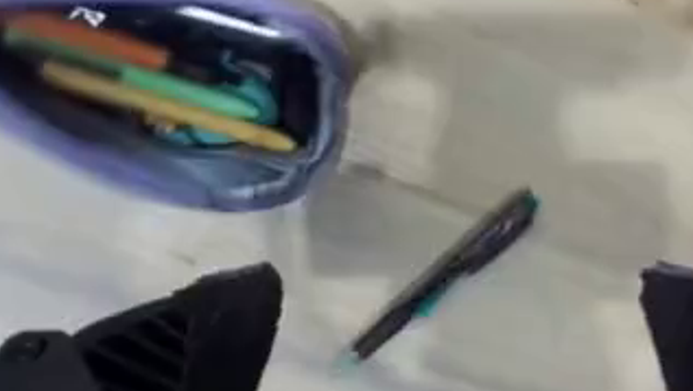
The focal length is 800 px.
### Is distance camera to the spot at (143, 339) smaller than 10 in? (yes/no)
Yes.

### Is distance camera to the spot at (224, 164) smaller than 7 in? (yes/no)
No.

### Is distance camera to the spot at (158, 223) smaller than 10 in? (yes/no)
No.

### Is distance camera to the spot at (5, 60) smaller than 6 in? (yes/no)
No.

### Is distance camera to the spot at (285, 381) smaller than 35 in? (yes/no)
Yes.

### Is distance camera to the spot at (204, 204) smaller than 8.3 in? (yes/no)
No.

### how far the spot at (224, 164) from the spot at (276, 226)
Reply in plain English.
approx 3 in

